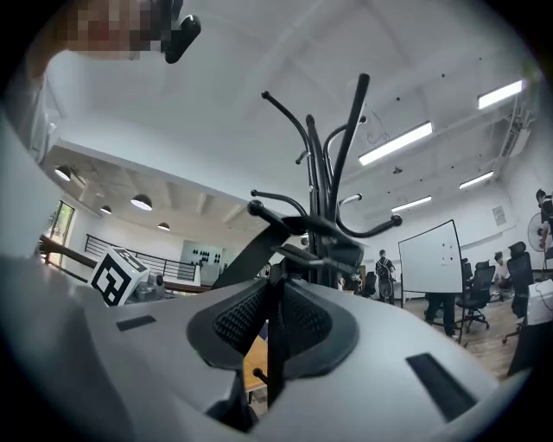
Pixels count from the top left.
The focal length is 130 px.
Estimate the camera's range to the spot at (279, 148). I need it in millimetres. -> 2575 mm
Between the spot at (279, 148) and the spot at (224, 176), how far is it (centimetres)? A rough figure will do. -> 150 cm
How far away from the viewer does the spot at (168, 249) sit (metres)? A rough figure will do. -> 4.60 m
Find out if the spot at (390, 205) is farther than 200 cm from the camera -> Yes
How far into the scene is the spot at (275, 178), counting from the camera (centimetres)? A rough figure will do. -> 229 cm
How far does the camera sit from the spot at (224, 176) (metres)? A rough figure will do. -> 1.68 m
